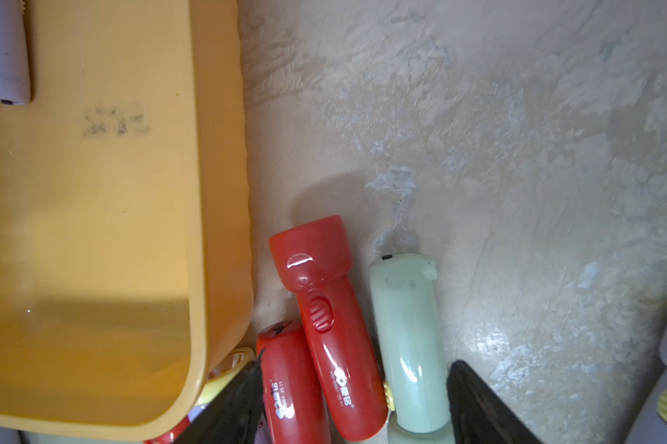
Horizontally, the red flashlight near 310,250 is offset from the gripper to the left.
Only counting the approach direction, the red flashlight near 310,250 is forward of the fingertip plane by 0.060 metres.
